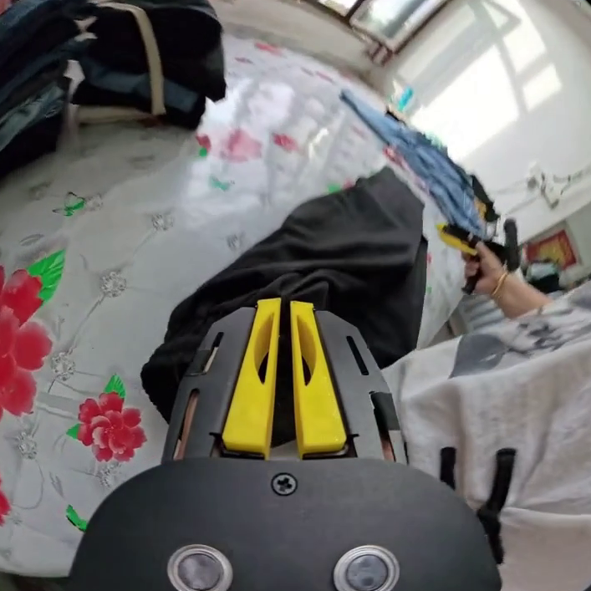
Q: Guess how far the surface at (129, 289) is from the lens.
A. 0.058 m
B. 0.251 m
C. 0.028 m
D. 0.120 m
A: B
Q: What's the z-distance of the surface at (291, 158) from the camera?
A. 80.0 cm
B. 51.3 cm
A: B
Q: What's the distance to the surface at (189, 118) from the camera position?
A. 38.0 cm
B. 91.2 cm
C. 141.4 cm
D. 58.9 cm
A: A
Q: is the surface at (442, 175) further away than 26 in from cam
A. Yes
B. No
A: A
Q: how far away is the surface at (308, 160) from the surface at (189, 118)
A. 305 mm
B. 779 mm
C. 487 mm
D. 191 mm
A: A
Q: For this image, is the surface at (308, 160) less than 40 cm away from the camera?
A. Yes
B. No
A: B
